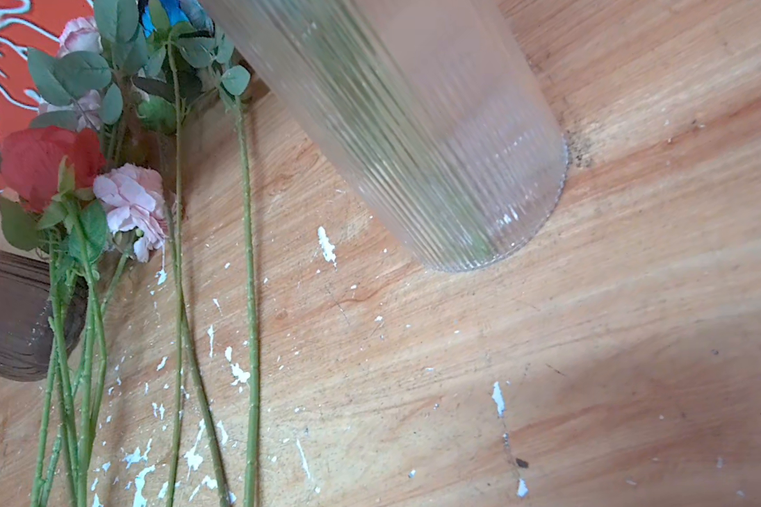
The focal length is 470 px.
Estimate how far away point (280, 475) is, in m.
0.243
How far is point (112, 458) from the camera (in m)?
0.333
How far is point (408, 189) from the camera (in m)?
0.177
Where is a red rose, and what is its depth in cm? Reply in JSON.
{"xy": [33, 151], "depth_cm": 35.1}
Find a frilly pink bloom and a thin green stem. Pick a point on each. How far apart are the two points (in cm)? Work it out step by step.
Frilly pink bloom: pixel (126, 188), depth: about 36.2 cm
Thin green stem: pixel (256, 353), depth: about 28.3 cm
Gap across the image: about 16.7 cm
Depth gap = 36.2 - 28.3 = 7.9 cm
Total distance = sqrt(gap across the image^2 + depth gap^2) = sqrt(16.7^2 + 7.9^2) = 18.5 cm
